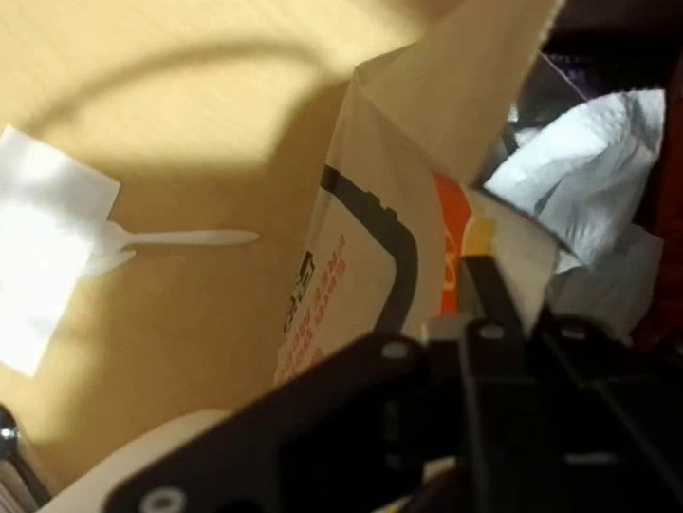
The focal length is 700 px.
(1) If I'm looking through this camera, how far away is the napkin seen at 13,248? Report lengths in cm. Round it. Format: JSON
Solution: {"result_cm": 55}
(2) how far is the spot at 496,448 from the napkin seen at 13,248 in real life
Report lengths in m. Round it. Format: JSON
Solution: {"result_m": 0.54}
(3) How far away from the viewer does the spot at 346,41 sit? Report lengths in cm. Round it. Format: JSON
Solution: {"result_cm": 49}
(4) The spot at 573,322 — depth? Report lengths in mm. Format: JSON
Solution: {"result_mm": 133}
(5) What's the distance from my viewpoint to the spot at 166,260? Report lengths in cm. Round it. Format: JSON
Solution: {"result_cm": 53}
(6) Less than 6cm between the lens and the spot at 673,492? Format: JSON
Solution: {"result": false}
